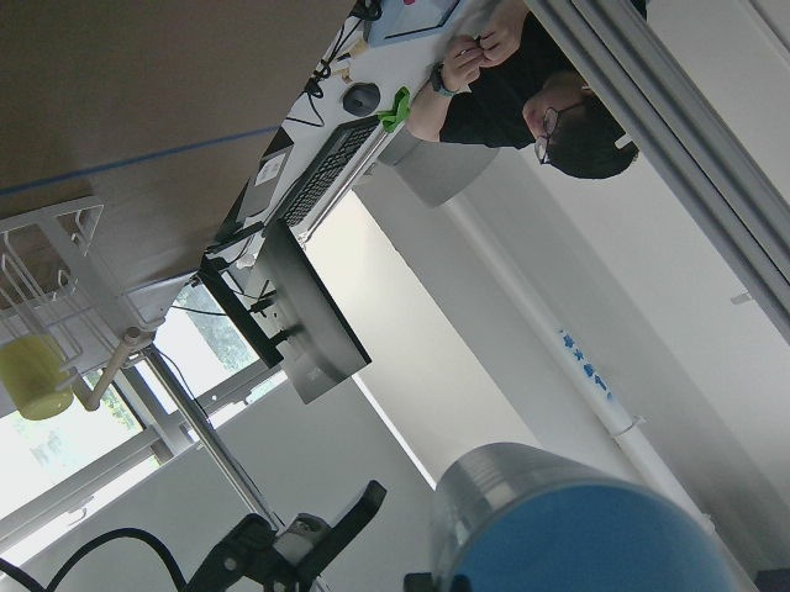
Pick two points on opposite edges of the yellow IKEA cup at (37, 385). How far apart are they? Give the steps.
Actual span ≈ 10.1 cm
Edge pixels: (19, 338), (49, 417)
Span in pixels = √((49 - 19)² + (417 - 338)²) = 85 px
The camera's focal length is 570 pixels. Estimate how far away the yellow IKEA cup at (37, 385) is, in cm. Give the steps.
Depth = focal length × actual span / span in pixels = 570 × 10.1 / 85 = 67.7 cm
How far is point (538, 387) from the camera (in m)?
2.512
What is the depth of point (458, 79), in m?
1.236
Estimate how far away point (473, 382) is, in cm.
251.3
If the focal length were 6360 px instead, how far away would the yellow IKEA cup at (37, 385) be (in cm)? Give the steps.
Depth = focal length × actual span / span in pixels = 6360 × 10.1 / 85 = 755.7 cm
